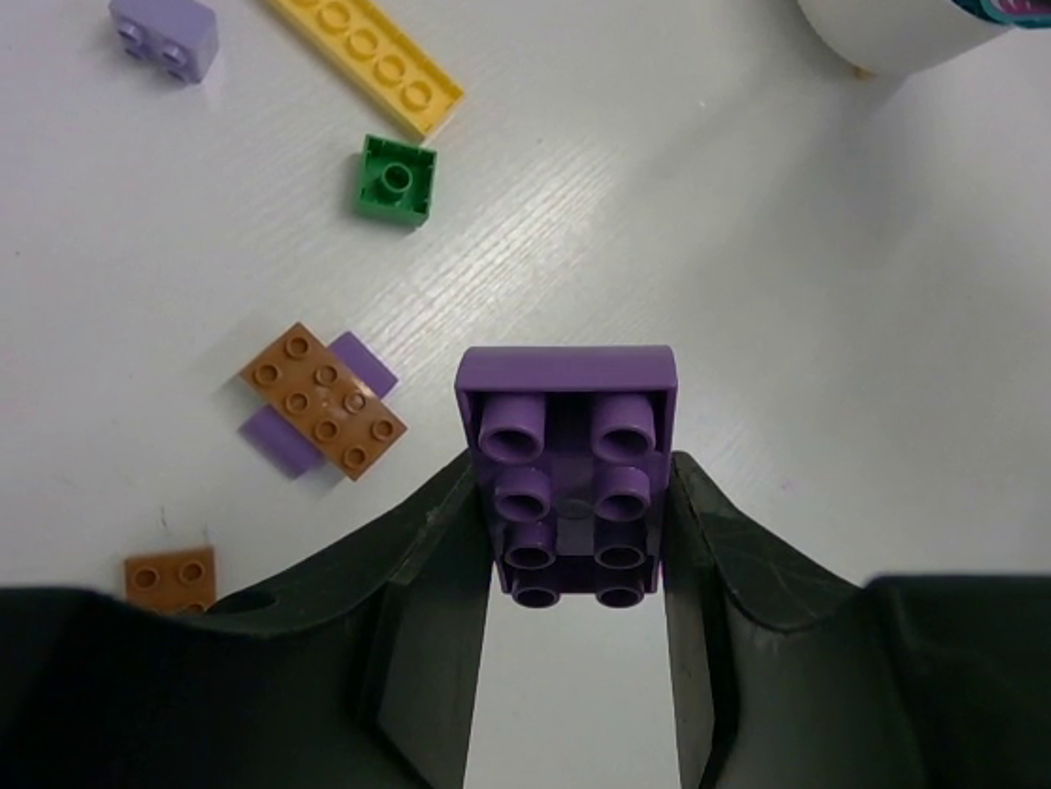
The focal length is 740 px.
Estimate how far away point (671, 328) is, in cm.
40.3
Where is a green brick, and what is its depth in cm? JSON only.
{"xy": [398, 181], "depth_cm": 33.6}
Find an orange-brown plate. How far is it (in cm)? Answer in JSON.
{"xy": [170, 577], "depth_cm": 29.1}
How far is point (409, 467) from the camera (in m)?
0.342
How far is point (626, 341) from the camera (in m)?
0.394
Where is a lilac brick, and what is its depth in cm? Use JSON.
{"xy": [162, 23], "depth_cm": 27.9}
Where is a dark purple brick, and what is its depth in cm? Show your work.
Position in the image: (569, 469)
Edge pixels: (477, 477), (669, 477)
Size in the image = 669 - 477 = 192 px
Physical size ≈ 3.1 cm
Depth = focal length · physical size / size in the image = 740 · 3.1 / 192 = 11.9 cm
